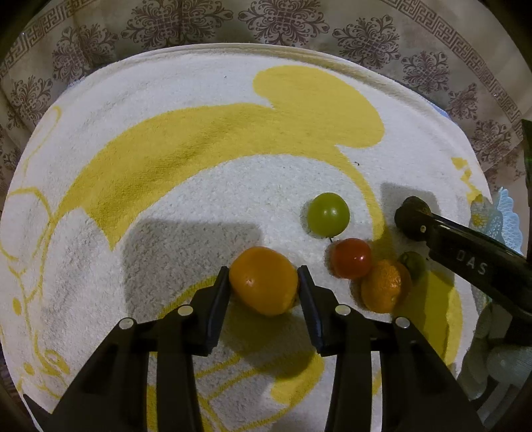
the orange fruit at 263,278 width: 1.5 in
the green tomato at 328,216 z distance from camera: 4.8 in
